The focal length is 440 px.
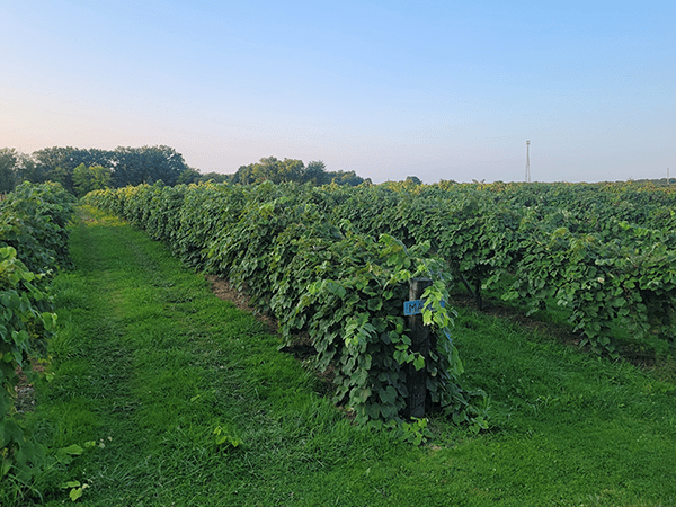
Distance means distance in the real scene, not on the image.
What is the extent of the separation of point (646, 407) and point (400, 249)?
303 cm

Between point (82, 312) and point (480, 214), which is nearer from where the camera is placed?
point (82, 312)

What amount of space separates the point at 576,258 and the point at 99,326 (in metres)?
6.63

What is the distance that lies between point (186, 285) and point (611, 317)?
6.94 meters

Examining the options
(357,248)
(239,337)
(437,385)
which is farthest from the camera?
(239,337)

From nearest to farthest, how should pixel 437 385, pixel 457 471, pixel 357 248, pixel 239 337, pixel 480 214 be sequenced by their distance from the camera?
1. pixel 457 471
2. pixel 437 385
3. pixel 357 248
4. pixel 239 337
5. pixel 480 214

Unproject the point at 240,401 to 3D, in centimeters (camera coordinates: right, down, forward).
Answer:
(-95, 144, 429)

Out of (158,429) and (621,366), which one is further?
(621,366)

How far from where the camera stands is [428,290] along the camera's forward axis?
376cm

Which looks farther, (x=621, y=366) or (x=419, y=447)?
(x=621, y=366)

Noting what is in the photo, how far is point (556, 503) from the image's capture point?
3.13m

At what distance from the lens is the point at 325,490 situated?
10.3 feet

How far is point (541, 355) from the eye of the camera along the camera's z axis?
6.12 m

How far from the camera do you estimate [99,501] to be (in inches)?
113

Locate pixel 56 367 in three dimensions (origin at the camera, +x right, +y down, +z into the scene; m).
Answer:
(-3.02, 1.23, 4.66)

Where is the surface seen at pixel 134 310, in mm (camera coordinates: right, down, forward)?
(-3163, 884, 6797)

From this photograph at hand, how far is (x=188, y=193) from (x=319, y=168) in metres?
63.2

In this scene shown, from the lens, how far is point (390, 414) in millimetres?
3858

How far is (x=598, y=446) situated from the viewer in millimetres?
3880

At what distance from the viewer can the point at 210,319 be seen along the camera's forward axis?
6525mm

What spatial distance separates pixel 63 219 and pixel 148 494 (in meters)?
10.8

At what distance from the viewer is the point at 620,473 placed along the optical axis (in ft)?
11.5

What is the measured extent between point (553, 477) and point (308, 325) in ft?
8.51
